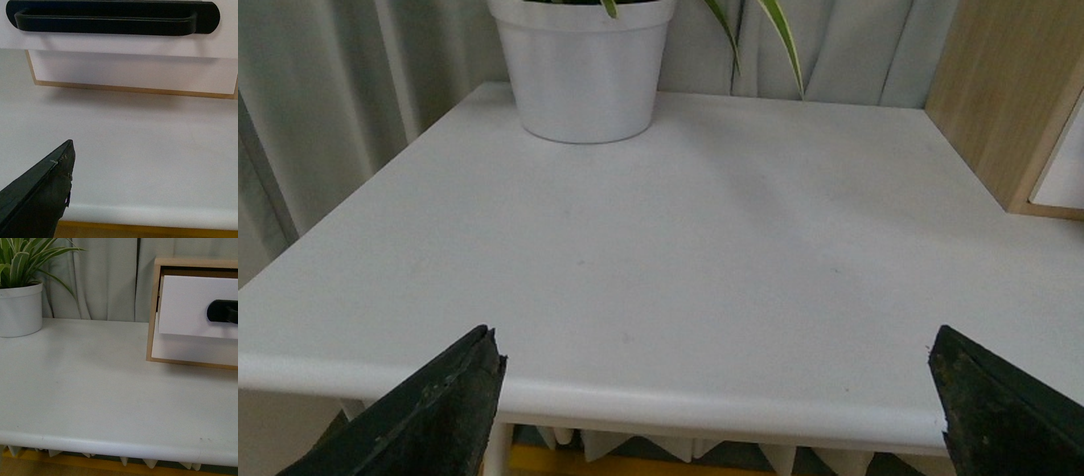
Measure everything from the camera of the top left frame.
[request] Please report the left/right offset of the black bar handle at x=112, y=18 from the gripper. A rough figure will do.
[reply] left 4 cm
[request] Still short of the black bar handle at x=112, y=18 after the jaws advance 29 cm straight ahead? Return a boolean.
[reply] false
